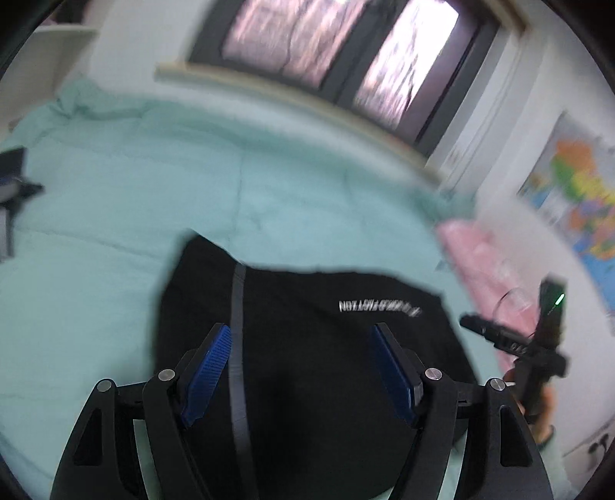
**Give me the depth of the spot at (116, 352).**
7.6 inches

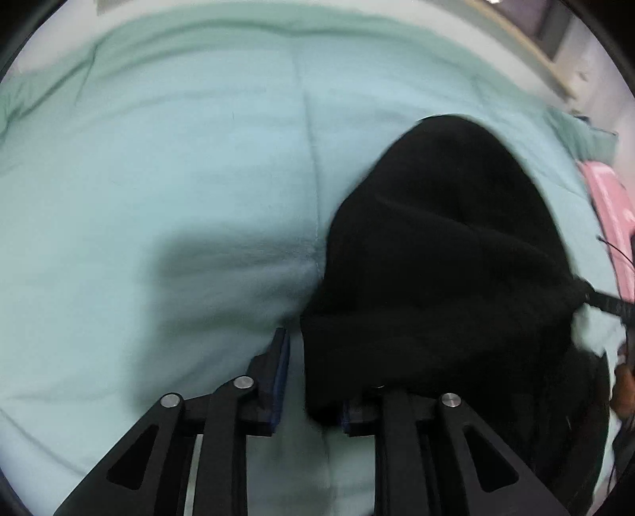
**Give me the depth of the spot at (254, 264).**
5.4 inches

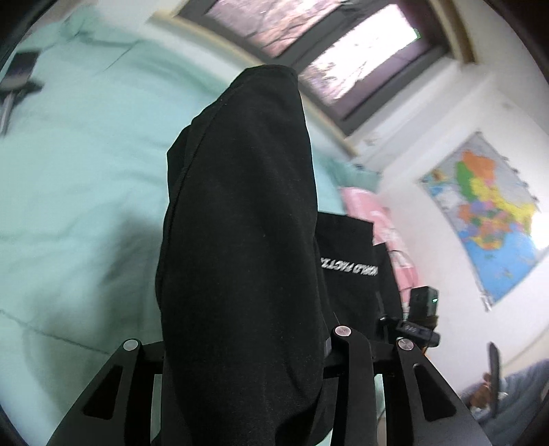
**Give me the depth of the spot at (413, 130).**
38.8 inches

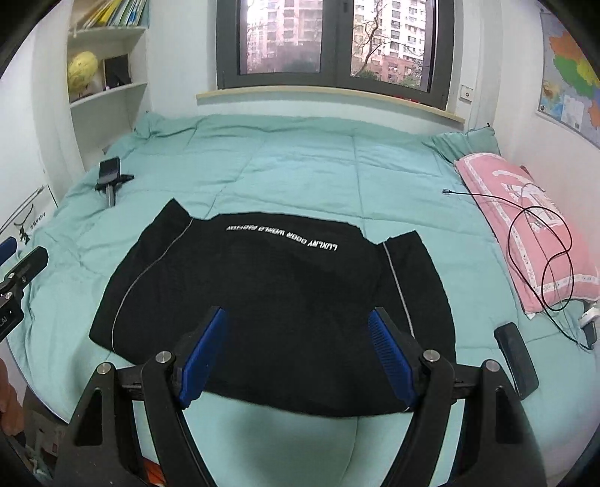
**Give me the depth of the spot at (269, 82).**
35.7 inches

